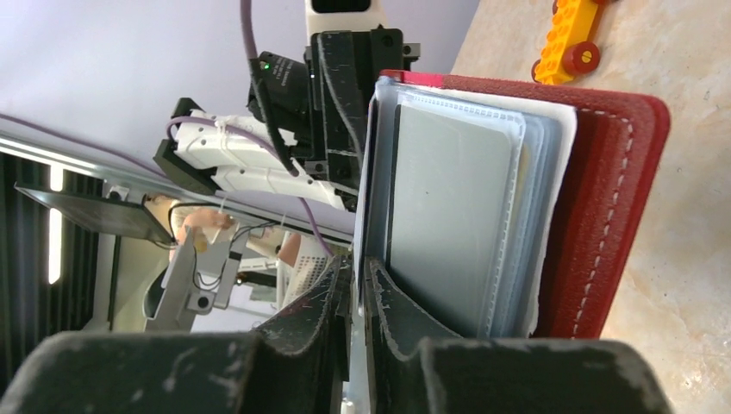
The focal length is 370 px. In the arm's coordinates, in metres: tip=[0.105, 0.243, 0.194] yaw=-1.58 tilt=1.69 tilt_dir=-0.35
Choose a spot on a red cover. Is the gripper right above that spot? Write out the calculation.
Red cover: pixel (622, 129)
Where the gripper would land: (712, 367)
Error right in the picture ~ 0.083 m, after correcting for the viewing angle (in raw pixels, the point is left of the landing spot)
Error up in the picture ~ -0.043 m, after correcting for the viewing angle (in raw pixels, the point is above the landing spot)
Picture right, in the arm's axes = (cos(yaw), sin(yaw)) = (cos(-1.58), sin(-1.58)) = (-0.009, -1.000)
Picture up, in the arm's axes = (-sin(yaw), cos(yaw)) = (1.000, -0.009)
Move = error right * picture right + error up * picture up = 0.083 * (-0.009, -1.000) + (-0.043) * (1.000, -0.009) = (-0.044, -0.083) m
New position = tip + move = (0.105, 0.243) + (-0.044, -0.083) = (0.061, 0.160) m
Length of the move = sqrt((-0.044)**2 + (-0.083)**2) = 0.094 m
Lined up (within 0.02 m)? 0.094 >= 0.02, so no
